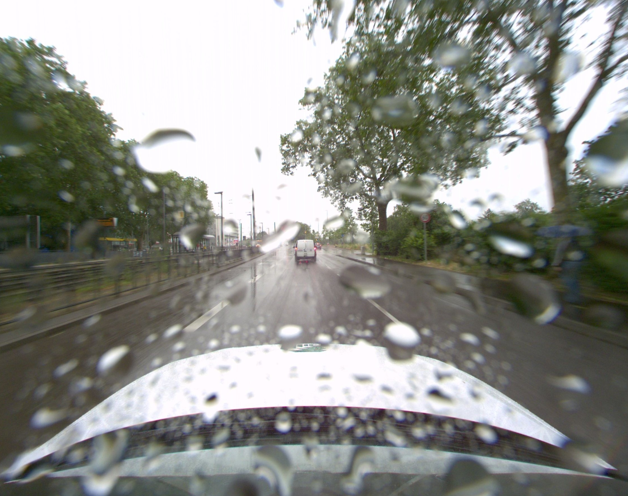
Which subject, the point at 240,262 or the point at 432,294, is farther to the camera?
the point at 240,262

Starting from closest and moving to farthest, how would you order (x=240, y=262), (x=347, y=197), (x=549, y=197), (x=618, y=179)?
(x=549, y=197), (x=240, y=262), (x=347, y=197), (x=618, y=179)

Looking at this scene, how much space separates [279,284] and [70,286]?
19.2 ft

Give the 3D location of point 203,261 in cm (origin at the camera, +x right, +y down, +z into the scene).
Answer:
(-554, 69, 1334)

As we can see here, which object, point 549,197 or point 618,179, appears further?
point 618,179

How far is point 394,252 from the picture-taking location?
22149mm

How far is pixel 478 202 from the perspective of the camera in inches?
595

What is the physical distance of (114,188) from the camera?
33032 millimetres

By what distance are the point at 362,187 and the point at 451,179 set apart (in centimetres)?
1714

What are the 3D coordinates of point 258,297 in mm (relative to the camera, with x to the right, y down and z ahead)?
(-1574, 1373, 7604)

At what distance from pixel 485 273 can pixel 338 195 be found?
2105 centimetres

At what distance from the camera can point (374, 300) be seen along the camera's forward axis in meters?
7.25

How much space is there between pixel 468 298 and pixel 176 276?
9929 mm

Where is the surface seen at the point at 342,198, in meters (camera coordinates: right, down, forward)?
(3.20, -5.58, 30.88)

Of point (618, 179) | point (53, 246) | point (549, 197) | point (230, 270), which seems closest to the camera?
point (549, 197)

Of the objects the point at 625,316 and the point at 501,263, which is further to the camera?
the point at 501,263

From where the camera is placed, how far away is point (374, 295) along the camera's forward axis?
7984mm

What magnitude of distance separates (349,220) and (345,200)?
26587 mm

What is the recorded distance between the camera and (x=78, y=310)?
551 cm

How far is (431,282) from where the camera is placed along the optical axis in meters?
10.4

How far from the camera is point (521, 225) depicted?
9680 millimetres

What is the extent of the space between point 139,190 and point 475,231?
39245 millimetres

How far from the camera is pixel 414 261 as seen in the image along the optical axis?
17470 millimetres
